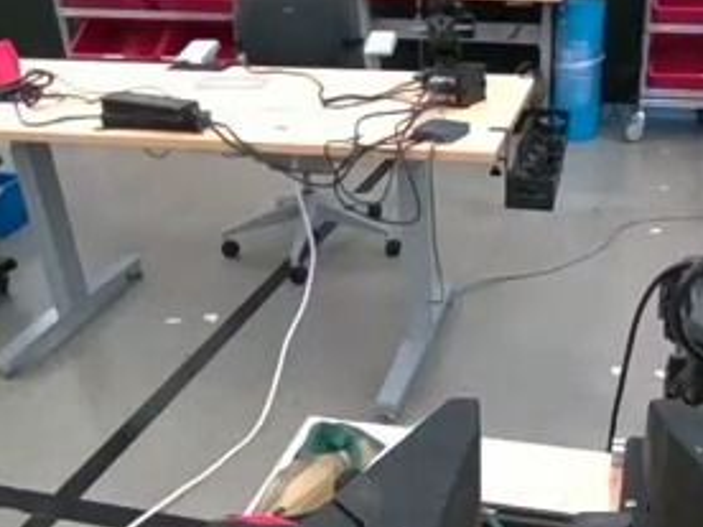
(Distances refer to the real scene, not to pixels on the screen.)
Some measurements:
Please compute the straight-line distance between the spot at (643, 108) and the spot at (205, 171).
2.26 m
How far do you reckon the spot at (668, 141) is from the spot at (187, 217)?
2.44 m
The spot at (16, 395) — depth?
2.58 m
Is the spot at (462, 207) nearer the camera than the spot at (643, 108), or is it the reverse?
the spot at (462, 207)
